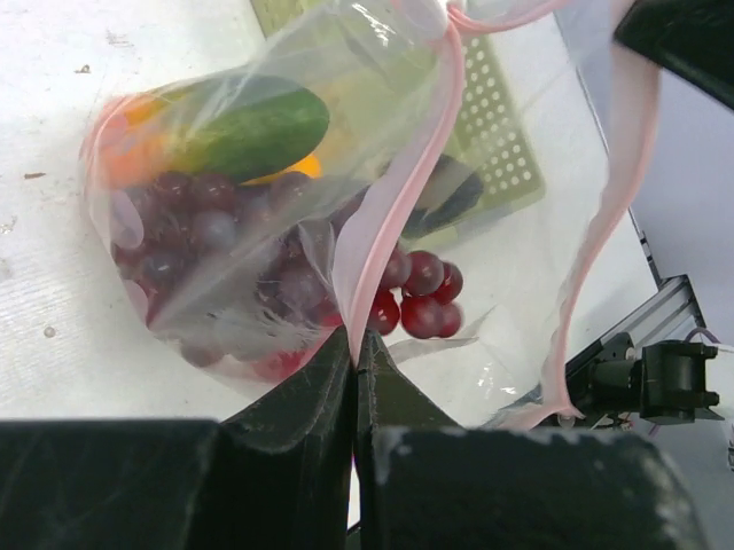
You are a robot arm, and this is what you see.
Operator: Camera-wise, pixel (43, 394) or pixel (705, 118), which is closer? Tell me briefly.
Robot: Of pixel (705, 118) and pixel (43, 394), the one nearer the lens is pixel (43, 394).
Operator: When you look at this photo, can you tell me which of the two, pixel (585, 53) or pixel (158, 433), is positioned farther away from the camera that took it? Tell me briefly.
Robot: Between pixel (585, 53) and pixel (158, 433), the greater distance from the camera belongs to pixel (585, 53).
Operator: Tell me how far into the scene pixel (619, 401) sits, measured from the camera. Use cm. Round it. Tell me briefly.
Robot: The range from the camera to pixel (619, 401) is 57 centimetres.
